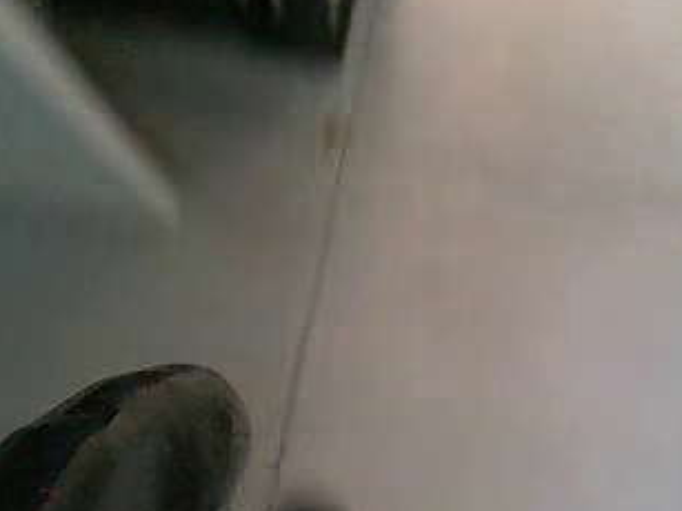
Operator: What is the depth value of the spot at (409,105), in mm? Number only.
Robot: 675
Operator: Estimate, in the real 3D scene, the distance from the spot at (396,278) to the spot at (329,18). In mm, please. Number only.
Robot: 192
Operator: Depth to the spot at (512,263), please. In mm, please. Number only.
Robot: 651
Operator: So how far away from us is the spot at (643,72) in this picture, in mm? Number only.
Robot: 673
Operator: How much is the distance from the spot at (643,72) to the spot at (512,263), in mm? Number only.
Robot: 176
